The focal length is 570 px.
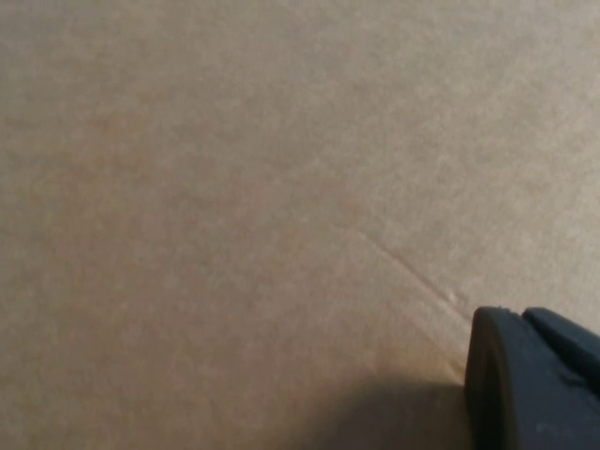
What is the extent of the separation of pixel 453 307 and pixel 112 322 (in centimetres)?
10.3

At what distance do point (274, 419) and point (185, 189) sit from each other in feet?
0.277

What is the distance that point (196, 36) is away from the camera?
0.246 m

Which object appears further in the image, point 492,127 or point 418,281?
point 492,127

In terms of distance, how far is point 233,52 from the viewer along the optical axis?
0.243 meters

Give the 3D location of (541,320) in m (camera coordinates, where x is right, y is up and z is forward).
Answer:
(0.047, -0.017, 0.108)

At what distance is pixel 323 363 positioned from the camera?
164mm

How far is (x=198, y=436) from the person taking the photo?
14.8 cm

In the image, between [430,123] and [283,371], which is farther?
[430,123]

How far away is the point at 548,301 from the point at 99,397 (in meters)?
0.139

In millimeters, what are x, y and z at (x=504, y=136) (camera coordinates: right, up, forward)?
(84, 39, 229)

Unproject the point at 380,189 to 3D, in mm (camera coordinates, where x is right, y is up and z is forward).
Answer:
(31, 15, 205)

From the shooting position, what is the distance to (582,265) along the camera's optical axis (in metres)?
0.194

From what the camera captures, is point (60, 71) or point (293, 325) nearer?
point (293, 325)

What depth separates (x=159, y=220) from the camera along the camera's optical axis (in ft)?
0.615

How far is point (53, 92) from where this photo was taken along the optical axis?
0.714 ft

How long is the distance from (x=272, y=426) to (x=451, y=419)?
0.049 metres

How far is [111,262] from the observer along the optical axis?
0.580 feet

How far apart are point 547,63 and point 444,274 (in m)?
0.136

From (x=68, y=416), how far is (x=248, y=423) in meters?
0.046

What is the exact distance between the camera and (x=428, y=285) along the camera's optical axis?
0.182 meters
